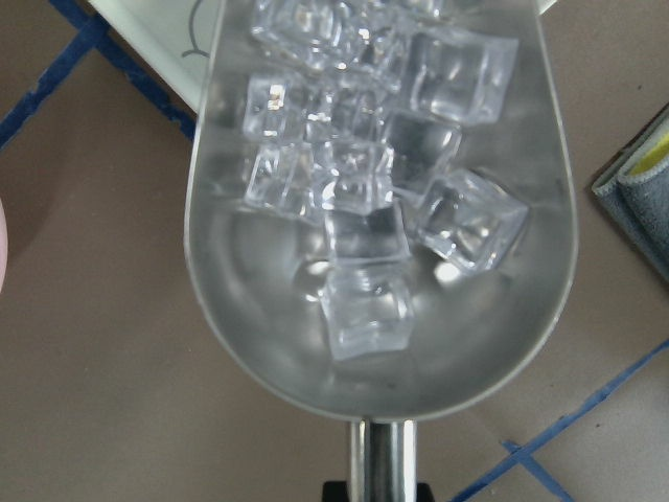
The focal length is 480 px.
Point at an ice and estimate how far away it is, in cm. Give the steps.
Position in the image: (470, 222)
Endpoints: (427, 192), (508, 248)
Span in the image = √((508 - 427)² + (248 - 192)²) = 98 px
True span ≈ 2.8 cm
Depth = focal length · true span / span in the image = 480 · 2.8 / 98 = 13.7 cm
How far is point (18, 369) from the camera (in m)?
0.310
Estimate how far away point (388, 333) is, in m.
0.126
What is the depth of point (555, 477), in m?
0.372
